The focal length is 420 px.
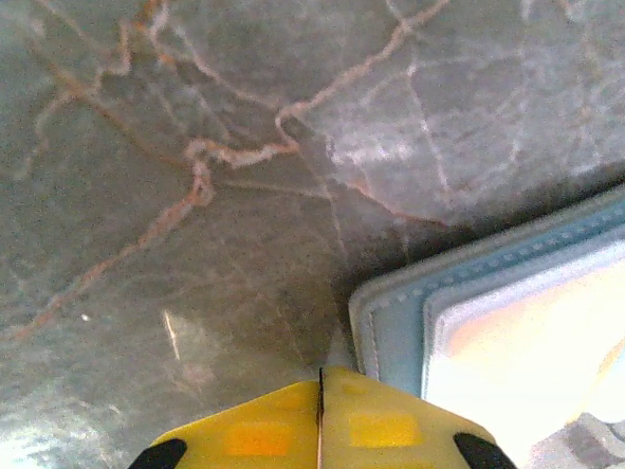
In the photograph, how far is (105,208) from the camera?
5.4 centimetres

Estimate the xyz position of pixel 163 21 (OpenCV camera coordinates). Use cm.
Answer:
(-1.5, -2.2, 4.3)

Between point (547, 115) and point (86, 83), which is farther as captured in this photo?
point (547, 115)

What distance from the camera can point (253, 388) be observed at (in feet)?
0.297

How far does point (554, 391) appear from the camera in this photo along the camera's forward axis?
0.384 ft

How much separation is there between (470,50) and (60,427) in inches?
3.82

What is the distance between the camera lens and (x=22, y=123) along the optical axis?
0.148ft

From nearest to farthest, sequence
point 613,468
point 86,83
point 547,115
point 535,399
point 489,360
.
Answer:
point 86,83 → point 547,115 → point 489,360 → point 535,399 → point 613,468

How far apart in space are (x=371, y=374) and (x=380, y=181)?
0.045m

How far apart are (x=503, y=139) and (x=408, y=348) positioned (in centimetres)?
4.4

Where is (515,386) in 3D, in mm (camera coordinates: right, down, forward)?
(52, 39, 106)

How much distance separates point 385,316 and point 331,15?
0.051 meters

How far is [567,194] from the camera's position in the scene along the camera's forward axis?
7.8 centimetres

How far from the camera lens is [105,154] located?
5.0 cm

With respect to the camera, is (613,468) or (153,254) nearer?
(153,254)

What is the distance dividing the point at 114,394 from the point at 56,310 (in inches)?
0.98

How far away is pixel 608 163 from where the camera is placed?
76mm

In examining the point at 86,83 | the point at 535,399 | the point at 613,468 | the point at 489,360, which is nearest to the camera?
the point at 86,83

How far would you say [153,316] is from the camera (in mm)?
69

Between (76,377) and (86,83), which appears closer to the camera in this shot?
(86,83)

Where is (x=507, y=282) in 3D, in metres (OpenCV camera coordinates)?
(0.034, 0.008, 0.073)

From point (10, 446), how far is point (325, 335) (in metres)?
0.064

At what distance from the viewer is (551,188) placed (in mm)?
76
